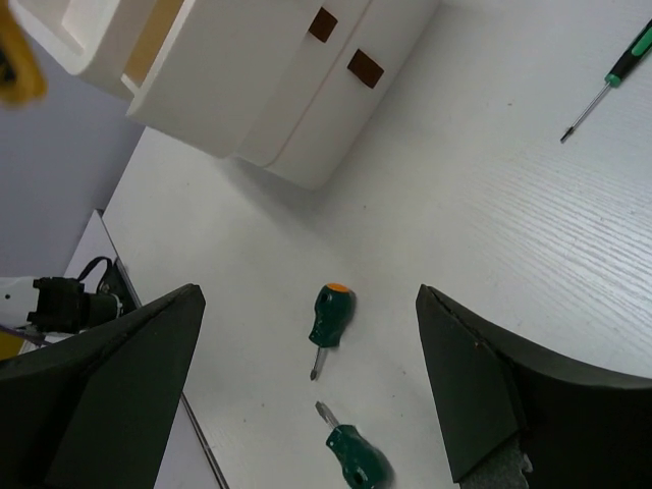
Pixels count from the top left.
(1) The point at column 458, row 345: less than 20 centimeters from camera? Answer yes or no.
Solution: Yes.
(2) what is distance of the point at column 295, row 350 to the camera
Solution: Somewhere near 42.4 centimeters.
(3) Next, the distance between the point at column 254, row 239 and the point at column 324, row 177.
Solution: It comes to 13.1 centimeters.
